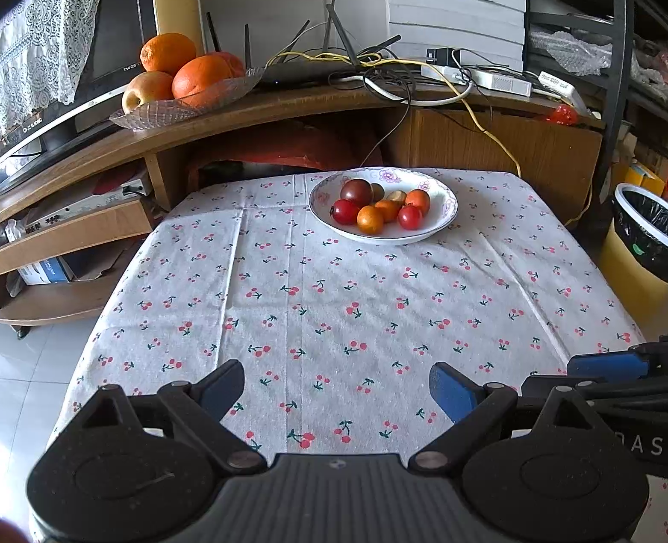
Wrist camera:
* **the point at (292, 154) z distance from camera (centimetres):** 48.1
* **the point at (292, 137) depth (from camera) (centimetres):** 50.7
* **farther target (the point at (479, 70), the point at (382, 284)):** point at (479, 70)
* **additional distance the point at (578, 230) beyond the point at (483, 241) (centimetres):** 27.9
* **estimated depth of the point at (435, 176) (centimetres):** 46.4
